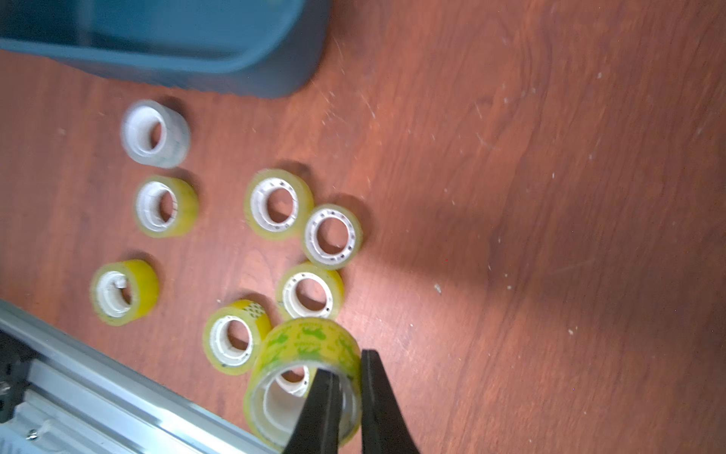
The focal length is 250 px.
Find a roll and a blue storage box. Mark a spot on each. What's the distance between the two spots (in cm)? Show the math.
Roll: pixel (132, 275), depth: about 20.4 cm
Blue storage box: pixel (205, 52), depth: about 20.2 cm
Gap in the image plane: about 17.6 cm
Depth gap = 20.4 - 20.2 = 0.2 cm
Straight-line distance = sqrt(gap in the image plane^2 + depth gap^2) = sqrt(17.6^2 + 0.2^2) = 17.6 cm
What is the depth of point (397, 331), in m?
0.185
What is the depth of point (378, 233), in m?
0.186
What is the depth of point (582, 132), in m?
0.164
